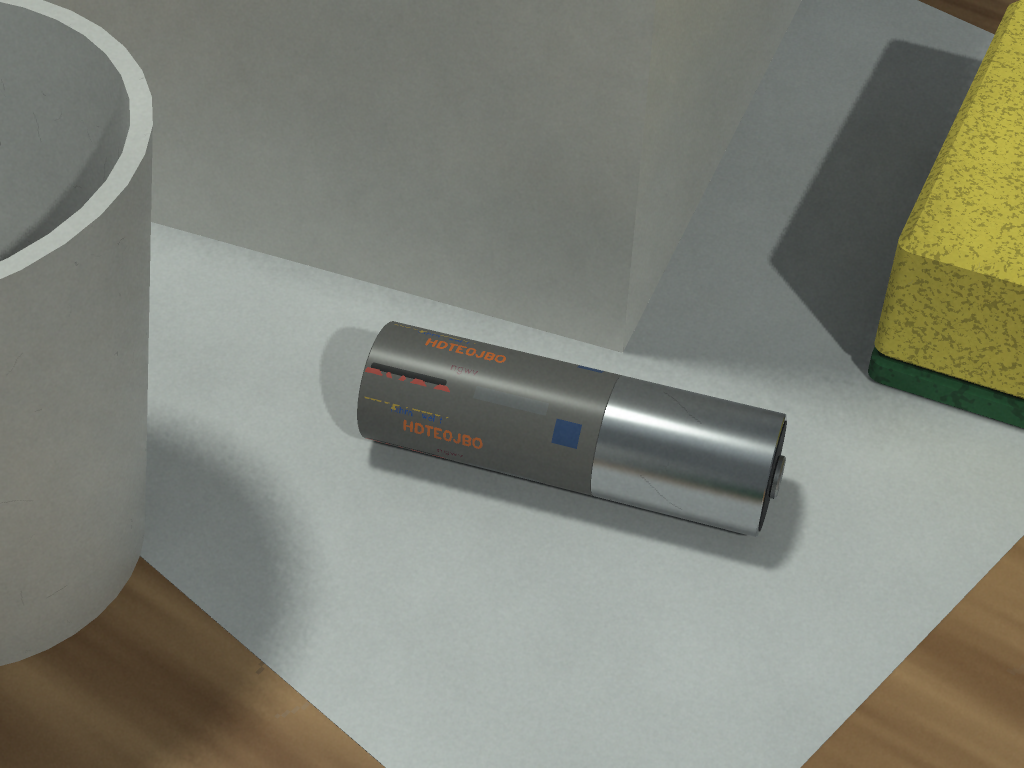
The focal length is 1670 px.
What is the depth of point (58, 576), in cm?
25.0
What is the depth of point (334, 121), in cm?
30.2
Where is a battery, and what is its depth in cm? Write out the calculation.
Position in the image: (573, 427)
Endpoints: (363, 373), (781, 478)
Apparent span = √((781 - 363)² + (478 - 373)²) = 431 px
True span ≈ 7.1 cm
Distance = focal length · true span / apparent span = 1670 · 7.1 / 431 = 27.5 cm
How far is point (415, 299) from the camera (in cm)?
32.3
